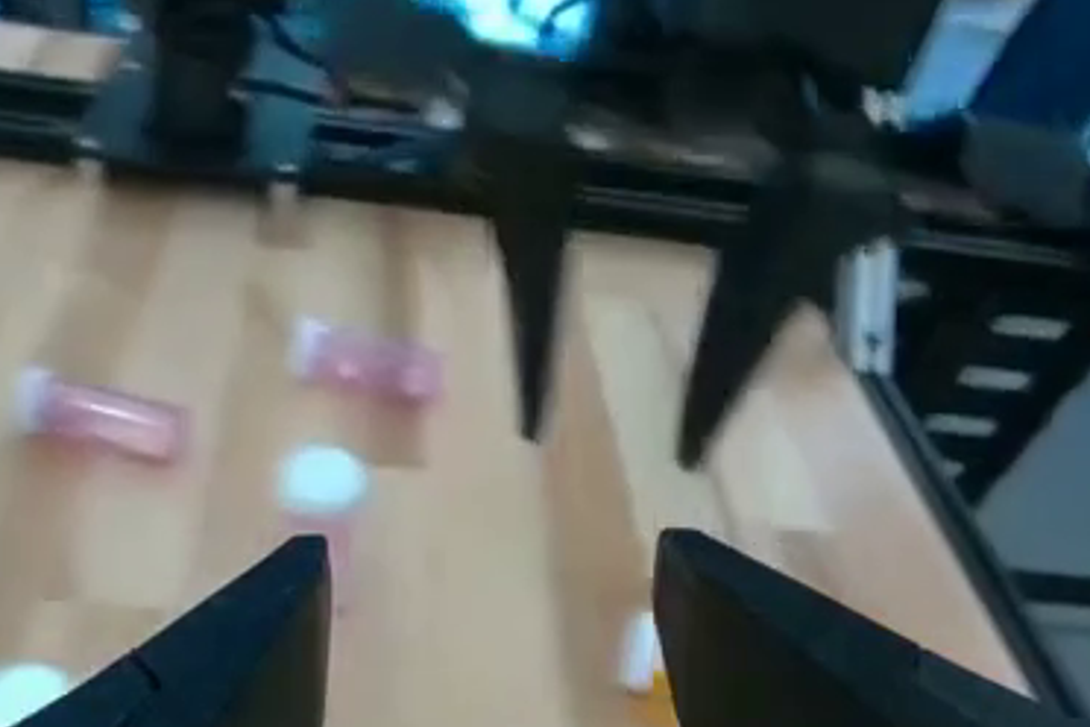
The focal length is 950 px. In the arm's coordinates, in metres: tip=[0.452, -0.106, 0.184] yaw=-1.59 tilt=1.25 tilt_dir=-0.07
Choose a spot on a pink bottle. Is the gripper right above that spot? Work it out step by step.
Pink bottle: pixel (106, 417)
Going straight down, the gripper lands: below the picture
Gap right in the picture ≈ -0.101 m
Gap up in the picture ≈ 0.214 m
Picture right, in the arm's axes = (cos(yaw), sin(yaw)) = (cos(-1.59), sin(-1.59)) = (-0.019, -1.000)
Picture up, in the arm's axes = (-sin(yaw), cos(yaw)) = (1.000, -0.019)
Move = gap right × picture right + gap up × picture up = -0.101 × (-0.019, -1.000) + 0.214 × (1.000, -0.019) = (0.216, 0.097) m
New position = tip + move = (0.452, -0.106) + (0.216, 0.097) = (0.668, -0.009) m
Distance to move = √(0.216² + 0.097²) = 0.237 m
Lined up (within 0.02 m)? 0.237 ≥ 0.02, so no
